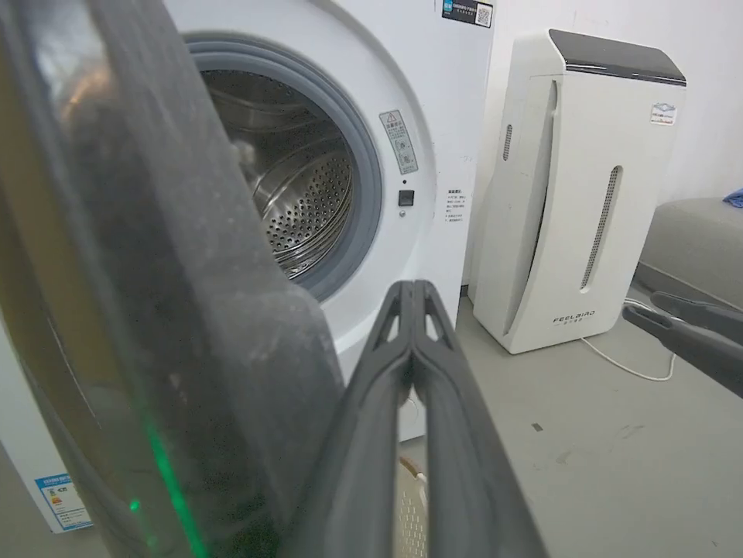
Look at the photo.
In reality, the white FEELBIRD appliance is 413 mm wide.
Out of the white FEELBIRD appliance and the grey couch, the one further from the camera is the grey couch.
The grey couch lies at a distance from the white FEELBIRD appliance of about 578 mm.
